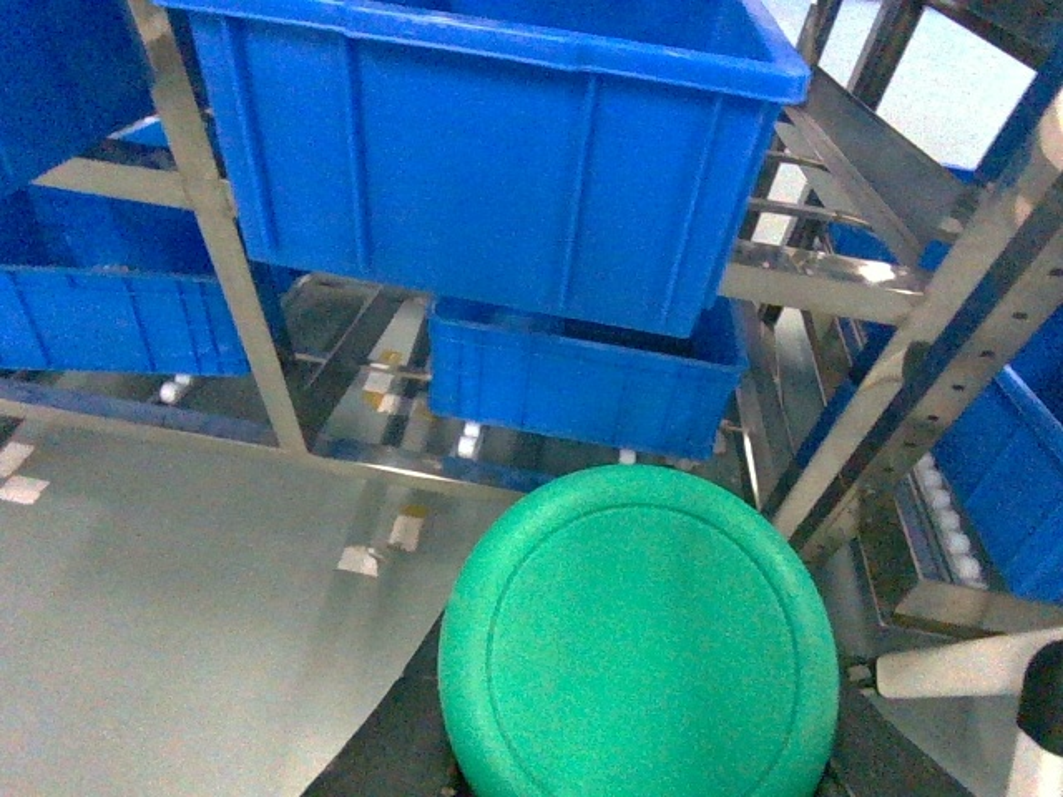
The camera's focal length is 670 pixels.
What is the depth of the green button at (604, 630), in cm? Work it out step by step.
Physical size ≈ 4.1 cm
Opposite edges: (440, 630), (832, 630)
Apparent size = 832 − 440 = 392 px
Distance = focal length × physical size ÷ apparent size = 670 × 4.1 ÷ 392 = 7.0 cm
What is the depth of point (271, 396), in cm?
80.9
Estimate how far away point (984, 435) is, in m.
0.789
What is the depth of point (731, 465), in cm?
114.5
